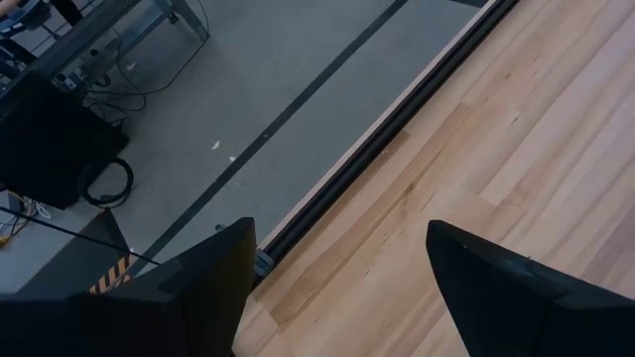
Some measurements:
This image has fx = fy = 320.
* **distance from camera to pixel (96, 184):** 78.3 inches
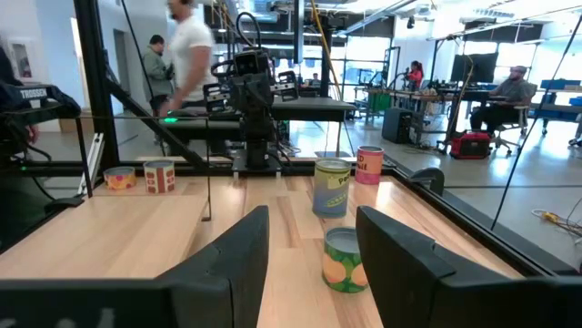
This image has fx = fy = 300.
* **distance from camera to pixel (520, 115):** 159.7 inches
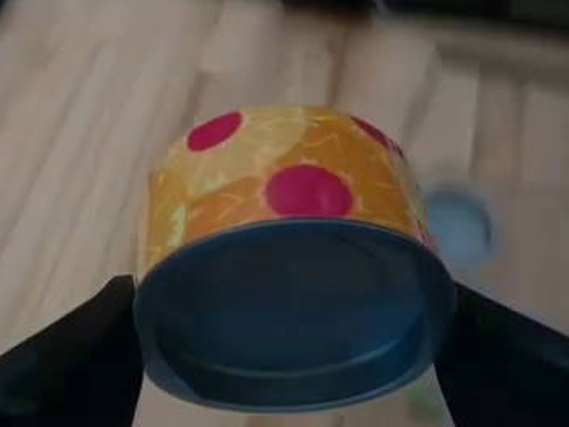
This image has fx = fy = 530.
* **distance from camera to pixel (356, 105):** 20.5 inches
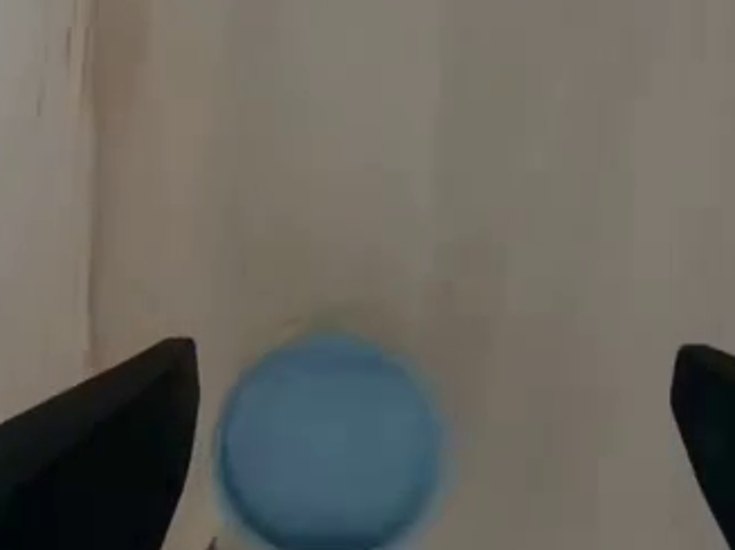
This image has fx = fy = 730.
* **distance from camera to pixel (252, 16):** 11.9 inches
